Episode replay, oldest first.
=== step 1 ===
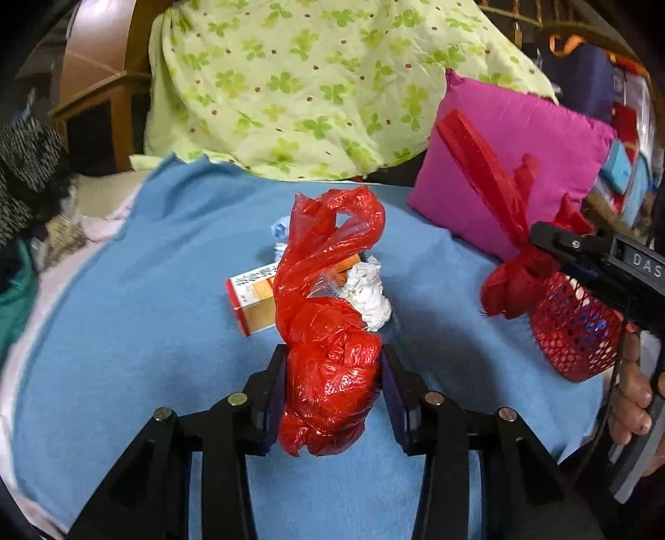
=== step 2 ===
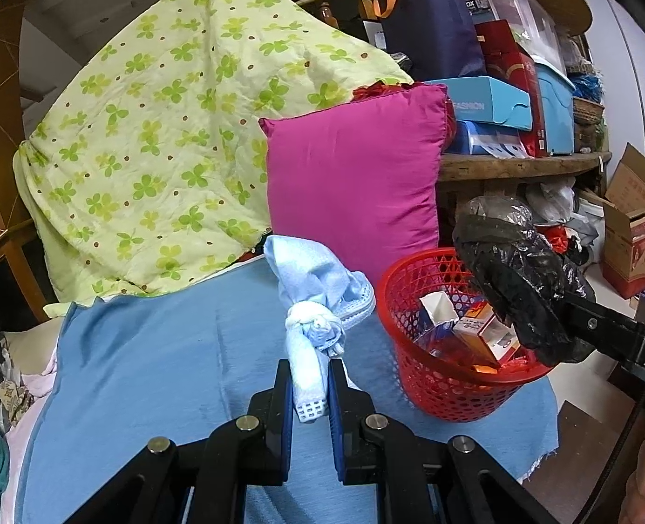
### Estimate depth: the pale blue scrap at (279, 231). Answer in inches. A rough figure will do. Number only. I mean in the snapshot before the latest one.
11

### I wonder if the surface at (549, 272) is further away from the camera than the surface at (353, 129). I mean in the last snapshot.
no

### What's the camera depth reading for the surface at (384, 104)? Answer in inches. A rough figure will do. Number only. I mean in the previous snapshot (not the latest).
27

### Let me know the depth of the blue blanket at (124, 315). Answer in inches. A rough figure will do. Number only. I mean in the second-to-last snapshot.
10

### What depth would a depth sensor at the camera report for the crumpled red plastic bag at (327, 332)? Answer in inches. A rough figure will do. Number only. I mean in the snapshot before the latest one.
4

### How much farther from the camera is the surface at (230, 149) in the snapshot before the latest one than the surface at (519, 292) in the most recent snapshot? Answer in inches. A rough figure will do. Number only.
23

